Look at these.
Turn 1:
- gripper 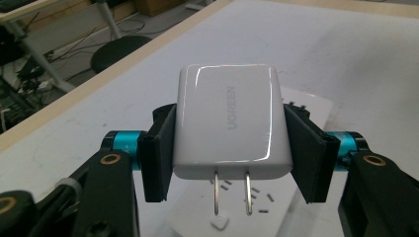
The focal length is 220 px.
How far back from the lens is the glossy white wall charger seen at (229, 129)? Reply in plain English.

In this image, the depth of the glossy white wall charger seen at (229, 129) is roughly 8.0 cm.

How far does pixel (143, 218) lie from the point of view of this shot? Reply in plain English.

The distance between the lens and pixel (143, 218) is 21.8 cm.

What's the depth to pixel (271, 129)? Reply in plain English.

The camera is separated from pixel (271, 129) by 8.0 cm.

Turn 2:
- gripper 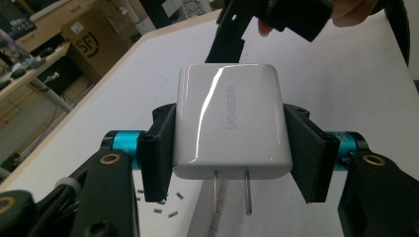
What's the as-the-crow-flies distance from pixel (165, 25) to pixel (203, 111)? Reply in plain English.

Measured in 3D, the distance from pixel (165, 25) to pixel (203, 111) is 145.2 cm.

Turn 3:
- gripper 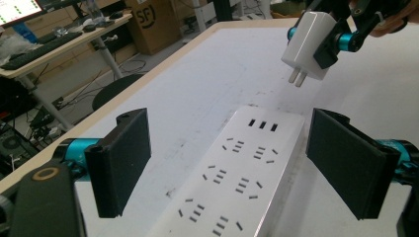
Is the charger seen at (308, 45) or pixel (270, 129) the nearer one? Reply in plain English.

From the camera's viewpoint, the closer of the charger seen at (308, 45) and pixel (270, 129) is the charger seen at (308, 45).

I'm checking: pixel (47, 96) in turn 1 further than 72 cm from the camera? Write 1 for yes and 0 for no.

1

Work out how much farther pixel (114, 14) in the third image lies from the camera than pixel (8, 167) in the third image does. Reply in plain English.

The additional distance from the camera to pixel (114, 14) in the third image, beyond pixel (8, 167) in the third image, is 25.9 cm.

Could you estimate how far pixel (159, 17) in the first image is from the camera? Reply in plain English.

Pixel (159, 17) in the first image has a depth from the camera of 236.3 cm.

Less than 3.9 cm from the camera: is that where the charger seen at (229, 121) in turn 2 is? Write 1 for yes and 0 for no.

0

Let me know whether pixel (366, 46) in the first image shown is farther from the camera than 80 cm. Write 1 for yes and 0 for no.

0

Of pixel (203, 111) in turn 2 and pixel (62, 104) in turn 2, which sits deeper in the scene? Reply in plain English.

Out of pixel (203, 111) in turn 2 and pixel (62, 104) in turn 2, the one further from the camera is pixel (62, 104) in turn 2.

